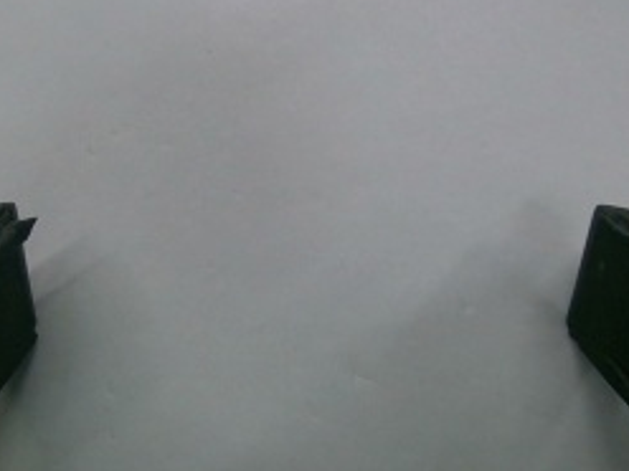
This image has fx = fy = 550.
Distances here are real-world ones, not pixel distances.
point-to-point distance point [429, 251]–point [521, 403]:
3.0 cm.
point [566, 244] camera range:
10.8 cm.
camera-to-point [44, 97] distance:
10.9 cm.
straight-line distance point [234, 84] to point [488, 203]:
5.7 cm.
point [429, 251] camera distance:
10.4 cm.
